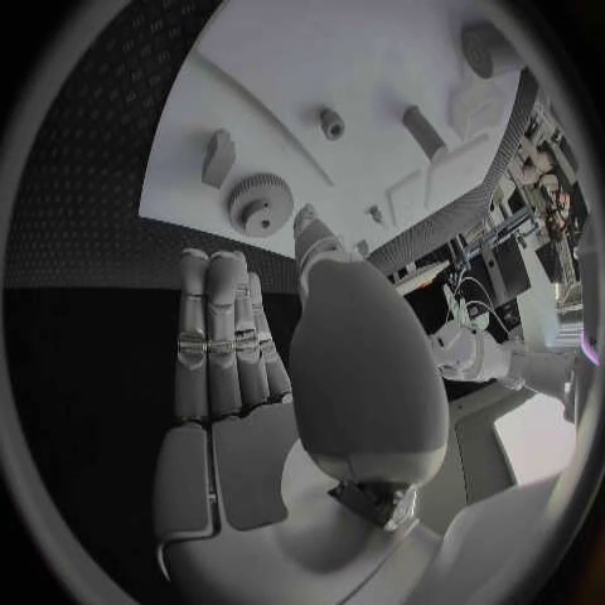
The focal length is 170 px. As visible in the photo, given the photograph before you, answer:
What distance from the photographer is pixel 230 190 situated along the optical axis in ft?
0.40

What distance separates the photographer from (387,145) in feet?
0.36

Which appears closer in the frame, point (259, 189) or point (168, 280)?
point (259, 189)

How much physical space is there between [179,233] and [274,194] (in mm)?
100

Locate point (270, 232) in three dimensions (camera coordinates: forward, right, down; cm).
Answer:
(15.8, -2.7, -5.4)

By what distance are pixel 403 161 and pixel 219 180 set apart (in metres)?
0.18

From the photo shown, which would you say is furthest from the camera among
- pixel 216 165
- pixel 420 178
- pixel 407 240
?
pixel 407 240

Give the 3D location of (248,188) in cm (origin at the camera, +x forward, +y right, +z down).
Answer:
(11.8, -3.8, -7.1)

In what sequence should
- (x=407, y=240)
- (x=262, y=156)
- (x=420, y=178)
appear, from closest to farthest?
(x=262, y=156) < (x=420, y=178) < (x=407, y=240)

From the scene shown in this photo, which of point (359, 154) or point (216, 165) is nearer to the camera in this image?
point (216, 165)

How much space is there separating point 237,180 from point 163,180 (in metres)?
0.06

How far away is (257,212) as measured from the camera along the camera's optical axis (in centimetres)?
12.8

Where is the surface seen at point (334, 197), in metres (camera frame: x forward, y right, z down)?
(0.171, 0.040, -0.092)

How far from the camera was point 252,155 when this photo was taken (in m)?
0.10

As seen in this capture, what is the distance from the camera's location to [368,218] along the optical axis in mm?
229

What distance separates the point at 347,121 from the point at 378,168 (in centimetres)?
7.0

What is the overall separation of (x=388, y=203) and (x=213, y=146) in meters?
0.23

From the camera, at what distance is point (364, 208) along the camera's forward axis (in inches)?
8.03

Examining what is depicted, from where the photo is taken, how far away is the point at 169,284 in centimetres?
19.4

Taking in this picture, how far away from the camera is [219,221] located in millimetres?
146

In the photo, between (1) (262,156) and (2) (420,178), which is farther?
(2) (420,178)

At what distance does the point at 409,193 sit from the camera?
187mm

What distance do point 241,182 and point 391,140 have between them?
0.13m
